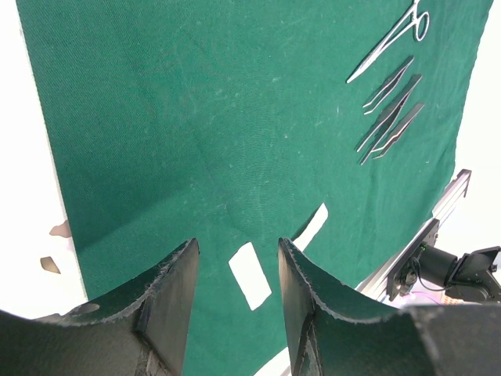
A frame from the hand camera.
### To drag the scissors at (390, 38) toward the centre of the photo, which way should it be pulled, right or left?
left

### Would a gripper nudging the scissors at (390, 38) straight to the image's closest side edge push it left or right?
right

